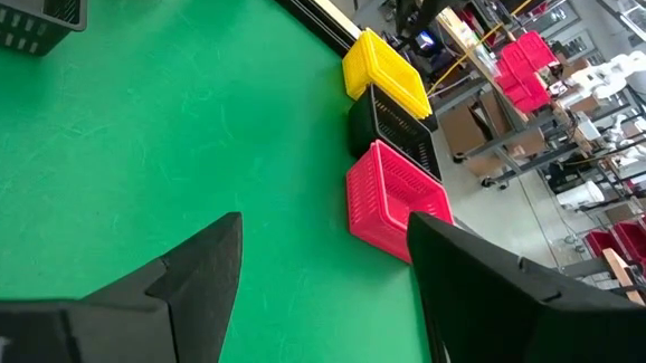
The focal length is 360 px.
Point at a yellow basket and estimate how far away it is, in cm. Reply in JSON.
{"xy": [373, 65], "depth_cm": 53.7}
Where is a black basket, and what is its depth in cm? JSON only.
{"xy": [16, 7], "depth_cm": 20.9}
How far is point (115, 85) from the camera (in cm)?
29.1
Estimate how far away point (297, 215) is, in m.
0.367
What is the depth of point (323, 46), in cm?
61.0
